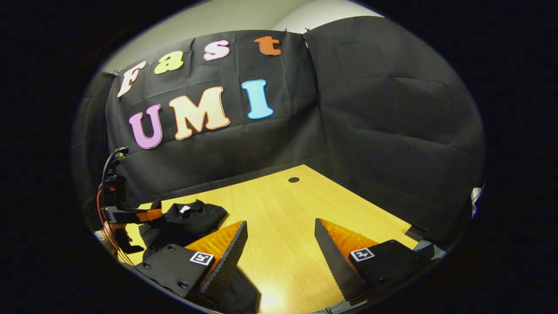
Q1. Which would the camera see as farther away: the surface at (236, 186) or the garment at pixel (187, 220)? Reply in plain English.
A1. Between the surface at (236, 186) and the garment at pixel (187, 220), the more distant from the lens is the surface at (236, 186).

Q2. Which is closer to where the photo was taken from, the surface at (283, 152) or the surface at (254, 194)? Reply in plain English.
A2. Comparing the surface at (283, 152) and the surface at (254, 194), the smaller distance from the camera belongs to the surface at (254, 194).

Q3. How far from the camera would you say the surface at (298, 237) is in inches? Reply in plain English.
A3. The z-distance from the camera to the surface at (298, 237) is 12.8 inches.

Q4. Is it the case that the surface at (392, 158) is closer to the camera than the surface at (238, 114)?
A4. Yes

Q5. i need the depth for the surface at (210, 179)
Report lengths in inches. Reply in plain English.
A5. The camera sees the surface at (210, 179) at a depth of 33.8 inches.

